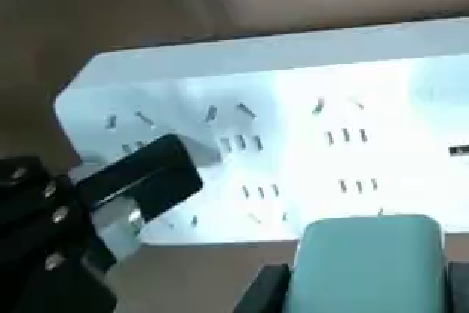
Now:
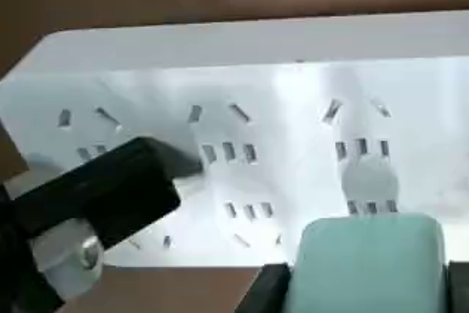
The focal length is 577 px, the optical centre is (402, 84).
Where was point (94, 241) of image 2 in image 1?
[137, 215]
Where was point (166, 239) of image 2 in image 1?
[194, 219]
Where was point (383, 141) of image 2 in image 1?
[362, 129]
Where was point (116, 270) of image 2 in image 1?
[152, 248]
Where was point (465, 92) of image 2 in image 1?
[422, 87]
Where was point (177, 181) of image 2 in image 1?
[200, 168]
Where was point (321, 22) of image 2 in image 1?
[309, 36]
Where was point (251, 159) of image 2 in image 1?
[259, 148]
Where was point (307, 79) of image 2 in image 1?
[298, 82]
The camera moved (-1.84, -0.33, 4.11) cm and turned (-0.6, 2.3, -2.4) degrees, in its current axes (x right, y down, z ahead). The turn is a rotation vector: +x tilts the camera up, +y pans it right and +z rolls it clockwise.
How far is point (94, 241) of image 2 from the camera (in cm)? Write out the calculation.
Match in image 1: (137, 215)
Lens distortion: small
With the camera's turn undone = (137, 215) rotated by (0.6, -2.3, 2.4) degrees = (104, 199)
Shift in y = 199 − 241 = -42 px
Pixels from centre = 199 − 84 = 115 px
Depth = (focal length × move down − pixels from centre × move ahead) / shift = (577 × (-0.33) − 115 × 4.11) / (-42) = (-190.41 − 472.65) / (-42) = -663.06 / (-42) = 15.8 cm
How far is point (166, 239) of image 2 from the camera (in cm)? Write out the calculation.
Match in image 1: (194, 219)
Lens distortion: small
With the camera's turn undone = (194, 219) rotated by (0.6, -2.3, 2.4) degrees = (162, 205)
Shift in y = 205 − 239 = -34 px
Pixels from centre = 205 − 84 = 121 px
Depth = (focal length × move down − pixels from centre × move ahead) / shift = (577 × (-0.33) − 121 × 4.11) / (-34) = (-190.41 − 497.31) / (-34) = -687.72 / (-34) = 20.2 cm
